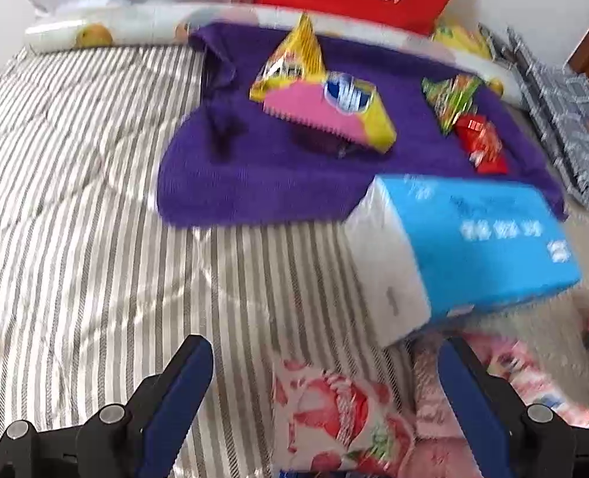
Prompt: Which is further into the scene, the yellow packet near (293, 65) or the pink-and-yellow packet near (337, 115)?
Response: The yellow packet.

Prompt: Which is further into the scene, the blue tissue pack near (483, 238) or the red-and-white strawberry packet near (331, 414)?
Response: The blue tissue pack.

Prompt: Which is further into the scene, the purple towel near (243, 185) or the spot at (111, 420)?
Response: The purple towel near (243, 185).

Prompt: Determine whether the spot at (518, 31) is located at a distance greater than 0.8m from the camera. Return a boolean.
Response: False

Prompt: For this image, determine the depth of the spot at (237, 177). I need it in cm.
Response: Around 20.2cm.

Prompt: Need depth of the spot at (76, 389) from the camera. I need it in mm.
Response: Around 151mm.

